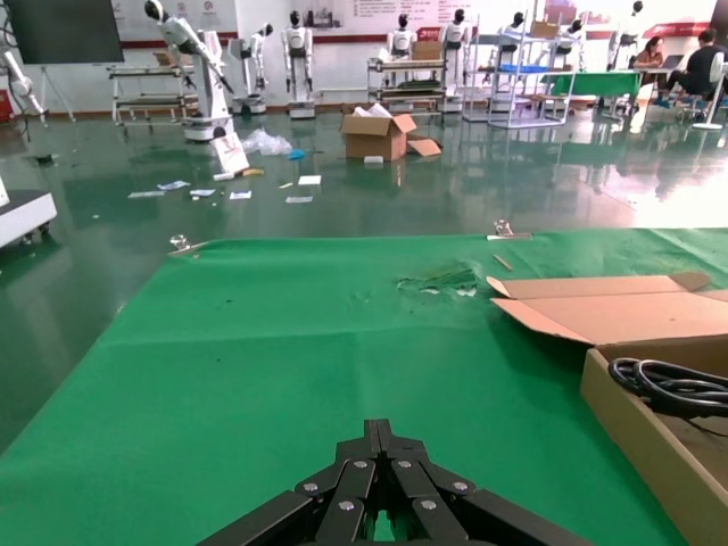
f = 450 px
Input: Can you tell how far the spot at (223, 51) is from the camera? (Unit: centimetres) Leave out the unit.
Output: 512.8
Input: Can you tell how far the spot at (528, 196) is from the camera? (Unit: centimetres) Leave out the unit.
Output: 319.0
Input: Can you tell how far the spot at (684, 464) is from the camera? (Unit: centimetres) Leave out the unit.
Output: 28.2
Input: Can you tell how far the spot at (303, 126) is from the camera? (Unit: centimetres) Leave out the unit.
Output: 521.9
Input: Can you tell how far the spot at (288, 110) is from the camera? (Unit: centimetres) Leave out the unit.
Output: 564.3
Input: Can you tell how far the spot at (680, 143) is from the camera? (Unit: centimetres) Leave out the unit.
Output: 434.1
